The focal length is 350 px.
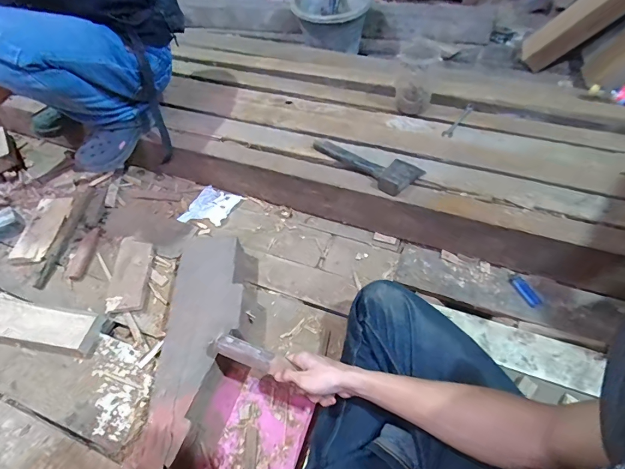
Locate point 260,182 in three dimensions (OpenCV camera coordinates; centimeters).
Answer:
(-13.8, -13.9, 94.0)

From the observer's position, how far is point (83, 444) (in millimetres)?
665

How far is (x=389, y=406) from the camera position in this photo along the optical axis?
1.643 feet

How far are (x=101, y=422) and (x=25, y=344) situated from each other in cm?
27.8

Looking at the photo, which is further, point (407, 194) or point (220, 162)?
point (220, 162)

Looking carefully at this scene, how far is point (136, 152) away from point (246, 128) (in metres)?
0.374

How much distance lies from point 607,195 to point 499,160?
0.224 meters

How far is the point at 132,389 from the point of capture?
28.25 inches

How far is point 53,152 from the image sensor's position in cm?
125.4

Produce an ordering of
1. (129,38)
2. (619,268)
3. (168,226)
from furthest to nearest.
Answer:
(168,226), (129,38), (619,268)

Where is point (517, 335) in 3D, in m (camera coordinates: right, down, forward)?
(0.418, 0.207, 0.719)

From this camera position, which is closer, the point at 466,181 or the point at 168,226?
the point at 466,181

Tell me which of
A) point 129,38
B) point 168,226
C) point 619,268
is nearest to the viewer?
point 619,268

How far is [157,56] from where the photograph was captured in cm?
90.0

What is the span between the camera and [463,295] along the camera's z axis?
78.8cm

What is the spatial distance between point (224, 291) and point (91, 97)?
553mm

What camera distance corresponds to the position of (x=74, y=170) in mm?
1165

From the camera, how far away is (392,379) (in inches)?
19.90

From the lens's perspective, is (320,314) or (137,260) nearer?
(320,314)

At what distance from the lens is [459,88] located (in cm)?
105.1

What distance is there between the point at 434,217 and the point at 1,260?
1150mm

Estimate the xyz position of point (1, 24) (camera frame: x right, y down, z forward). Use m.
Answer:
(-0.547, -0.369, 0.619)

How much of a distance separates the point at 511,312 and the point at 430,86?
65.9 centimetres
